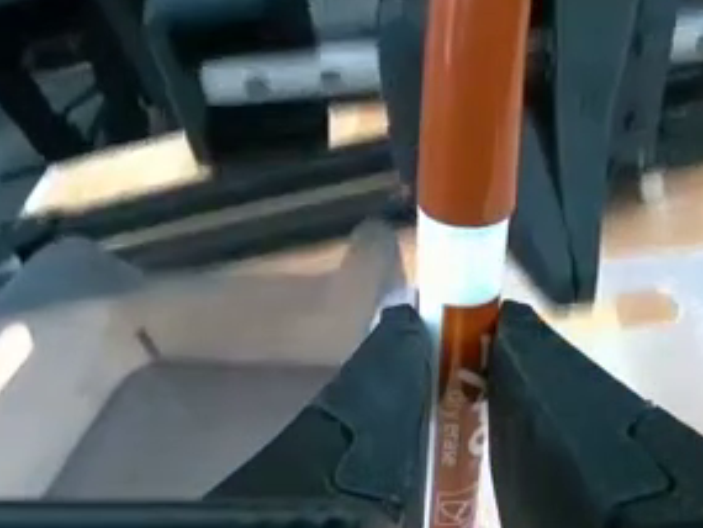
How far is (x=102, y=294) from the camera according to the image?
39.9 centimetres

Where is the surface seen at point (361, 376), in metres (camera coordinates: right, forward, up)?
(0.001, 0.082, -0.011)

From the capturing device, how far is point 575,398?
0.076m

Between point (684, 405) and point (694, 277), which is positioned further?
point (684, 405)

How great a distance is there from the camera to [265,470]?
0.210 ft

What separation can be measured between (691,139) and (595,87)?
236mm

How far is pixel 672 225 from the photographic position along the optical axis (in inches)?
14.42

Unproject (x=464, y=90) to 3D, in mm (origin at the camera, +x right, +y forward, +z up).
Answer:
(13, 86, 19)

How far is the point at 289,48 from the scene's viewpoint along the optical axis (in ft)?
0.731

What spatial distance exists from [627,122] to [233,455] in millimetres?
237

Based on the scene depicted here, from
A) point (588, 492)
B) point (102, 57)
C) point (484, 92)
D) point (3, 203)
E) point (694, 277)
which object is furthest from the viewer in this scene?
point (3, 203)

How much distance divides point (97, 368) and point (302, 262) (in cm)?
11.7

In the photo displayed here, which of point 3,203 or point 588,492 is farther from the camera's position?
point 3,203

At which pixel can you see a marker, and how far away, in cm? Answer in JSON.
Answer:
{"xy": [472, 122], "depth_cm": 8.8}

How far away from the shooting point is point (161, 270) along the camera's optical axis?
46.8 cm

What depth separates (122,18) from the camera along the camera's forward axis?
5.980 ft

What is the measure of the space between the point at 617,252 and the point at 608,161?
213 mm

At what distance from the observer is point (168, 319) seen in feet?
1.322
